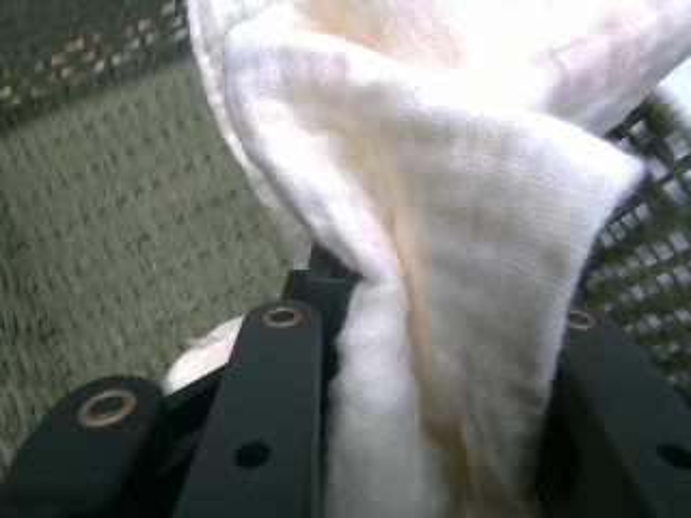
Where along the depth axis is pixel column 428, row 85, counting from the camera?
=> 7.3 centimetres
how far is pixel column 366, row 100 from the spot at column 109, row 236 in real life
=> 22.4 centimetres
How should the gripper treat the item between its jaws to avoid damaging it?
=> Grip firmly without snagging or tearing
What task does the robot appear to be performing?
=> Picking up or placing fabric
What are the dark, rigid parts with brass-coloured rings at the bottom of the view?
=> They are the jaws and linkages of the gripper.
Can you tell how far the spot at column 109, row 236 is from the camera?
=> 26.0 centimetres
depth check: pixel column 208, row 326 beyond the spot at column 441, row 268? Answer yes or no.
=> yes
